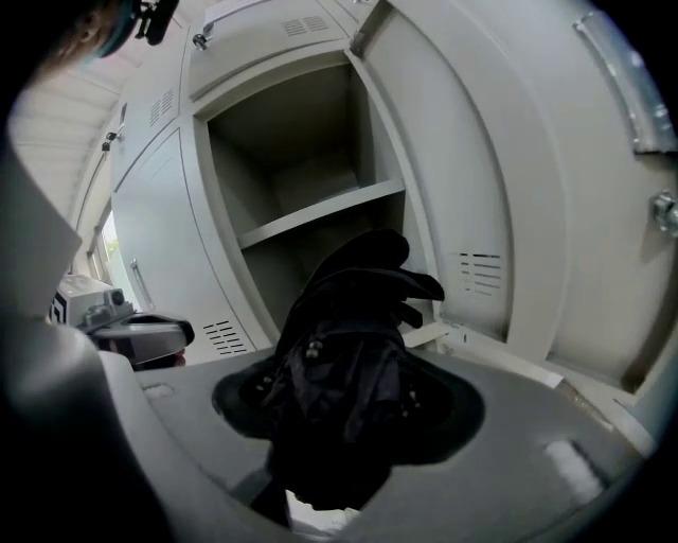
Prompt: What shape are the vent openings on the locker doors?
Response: Narrow horizontal slots

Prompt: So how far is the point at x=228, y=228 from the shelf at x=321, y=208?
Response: I'd say 138 millimeters.

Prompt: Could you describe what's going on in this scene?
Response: A wide-angle wrist camera looks toward a bank of pale metal lockers, one of which stands open with a divider inside. A dark, bunched-up object sits in the foreground in front of the opening. Part of another device is visible on the left.

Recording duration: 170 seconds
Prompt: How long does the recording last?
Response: 170 seconds

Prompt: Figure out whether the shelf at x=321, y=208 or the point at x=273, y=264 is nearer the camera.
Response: Closer: the shelf at x=321, y=208

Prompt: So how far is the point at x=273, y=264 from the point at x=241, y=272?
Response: Close to 142 millimeters.

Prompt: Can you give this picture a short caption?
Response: Gripper facing an open metal locker

